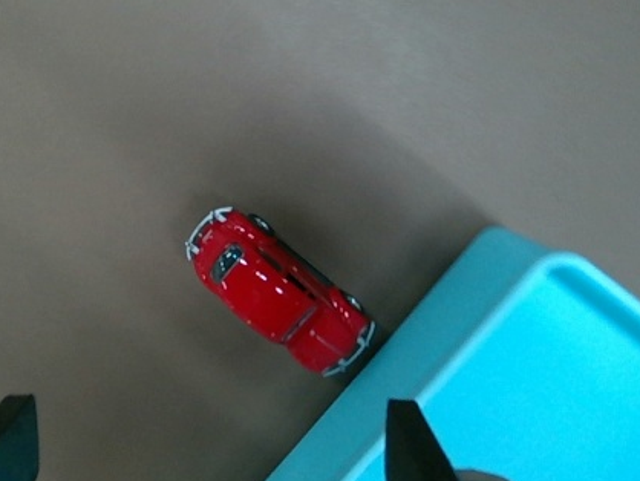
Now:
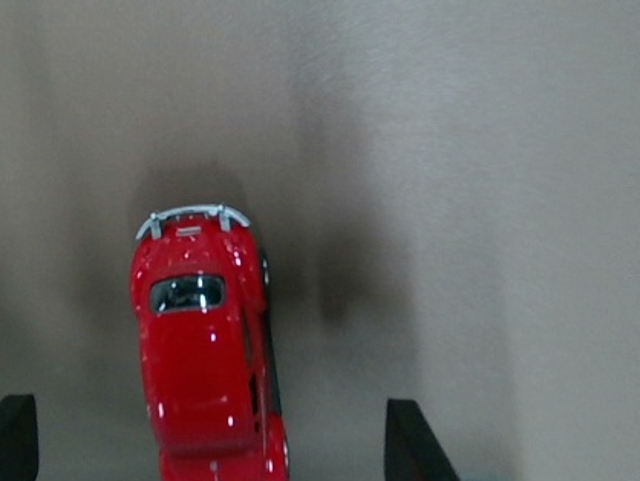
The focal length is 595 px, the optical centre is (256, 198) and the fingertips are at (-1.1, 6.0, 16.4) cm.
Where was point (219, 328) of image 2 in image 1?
[253, 266]
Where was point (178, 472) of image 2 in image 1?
[300, 351]
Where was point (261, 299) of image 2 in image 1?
[266, 238]
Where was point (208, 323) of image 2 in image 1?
[250, 269]
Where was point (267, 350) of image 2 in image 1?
[293, 259]
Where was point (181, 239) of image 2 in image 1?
[207, 242]
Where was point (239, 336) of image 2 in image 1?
[266, 264]
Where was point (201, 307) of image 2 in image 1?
[241, 262]
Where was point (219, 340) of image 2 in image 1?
[258, 271]
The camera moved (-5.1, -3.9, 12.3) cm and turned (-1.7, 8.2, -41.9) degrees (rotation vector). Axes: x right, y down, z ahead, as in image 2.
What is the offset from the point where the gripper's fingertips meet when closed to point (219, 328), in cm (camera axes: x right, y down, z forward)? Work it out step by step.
Match in image 1: (253, 266)
Lens distortion: small
Without the rotation = (253, 266) rotated by (1.7, -8.2, 41.9) degrees = (135, 201)
Parallax in y = 201 - 328 = -127 px
Pixels from centre = 201 - 198 = 3 px
Depth = (focal length · move down - pixels from centre · move ahead) / parallax = (595 · (-3.9) - 3 · 12.3) / (-127) = (-2320.5 - 36.9) / (-127) = -2357.4 / (-127) = 18.6 cm
Right of the camera = (x - centre x) · depth / focal length = (219 - 256) · 18.6 / 595 = -1.2 cm
Down from the camera = (y - centre y) · depth / focal length = (328 - 198) · 18.6 / 595 = 4.1 cm
Offset = (right, down, depth) - fingertips = (-1.2, 4.1, 18.6) - (-1.1, 6.0, 16.4) = (-0.1, -1.9, 2.2) cm
Would closing now pinch that exact spot? no
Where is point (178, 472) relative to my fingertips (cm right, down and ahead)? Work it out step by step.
Match in image 1: (300, 351)
Lens distortion: small
Without the rotation = (300, 351) rotated by (1.7, -8.2, 41.9) degrees = (114, 296)
Parallax in y = 296 - 472 = -176 px
Pixels from centre = 296 - 198 = 98 px
Depth = (focal length · move down - pixels from centre · move ahead) / parallax = (595 · (-3.9) - 98 · 12.3) / (-176) = (-2320.5 - 1205.4) / (-176) = -3525.9 / (-176) = 20.0 cm
Right of the camera = (x - centre x) · depth / focal length = (178 - 256) · 20.0 / 595 = -2.6 cm
Down from the camera = (y - centre y) · depth / focal length = (472 - 198) · 20.0 / 595 = 9.2 cm
Offset = (right, down, depth) - fingertips = (-2.6, 9.2, 20.0) - (-1.1, 6.0, 16.4) = (-1.5, 3.2, 3.6) cm
Would closing now pinch that exact spot? no
